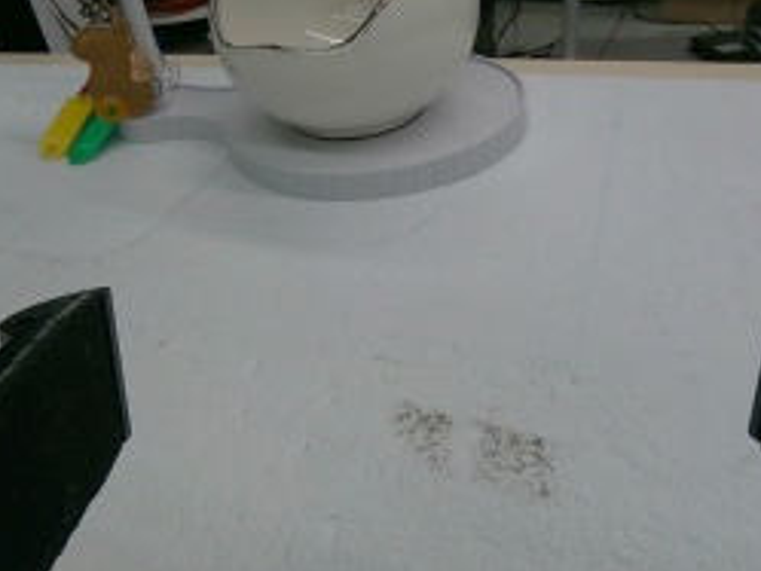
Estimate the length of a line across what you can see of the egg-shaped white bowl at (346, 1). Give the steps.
Physical size ≈ 12.8 cm
Edge pixels: (212, 29), (475, 29)
Size in the image = 475 − 212 = 263 px
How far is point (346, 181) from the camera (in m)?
0.318
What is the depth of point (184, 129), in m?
0.401
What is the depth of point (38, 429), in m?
0.071
